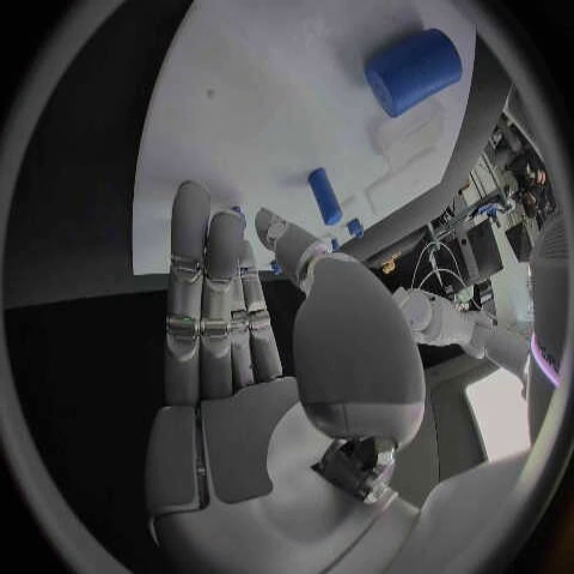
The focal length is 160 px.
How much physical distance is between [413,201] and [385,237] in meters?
0.21

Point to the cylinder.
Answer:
(413,71)

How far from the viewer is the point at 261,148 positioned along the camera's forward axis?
100 millimetres

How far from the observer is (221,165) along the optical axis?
0.327 ft

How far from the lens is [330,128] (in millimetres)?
98

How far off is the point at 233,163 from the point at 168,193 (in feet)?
0.18

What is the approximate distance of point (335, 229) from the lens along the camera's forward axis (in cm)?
26.4

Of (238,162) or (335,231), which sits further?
(335,231)

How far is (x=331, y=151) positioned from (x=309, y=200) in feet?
0.20

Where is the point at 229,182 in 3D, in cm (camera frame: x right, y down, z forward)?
(-4.3, -6.8, 11.6)

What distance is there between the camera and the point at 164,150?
0.07 meters

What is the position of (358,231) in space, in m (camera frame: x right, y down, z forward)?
(0.126, -0.072, 0.243)

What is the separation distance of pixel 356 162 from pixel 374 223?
0.20 m

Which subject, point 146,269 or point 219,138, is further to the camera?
point 146,269

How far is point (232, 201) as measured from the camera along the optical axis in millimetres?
137

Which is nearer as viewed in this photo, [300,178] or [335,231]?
[300,178]

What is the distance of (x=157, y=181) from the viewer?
8.3cm

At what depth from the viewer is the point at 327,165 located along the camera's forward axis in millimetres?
133
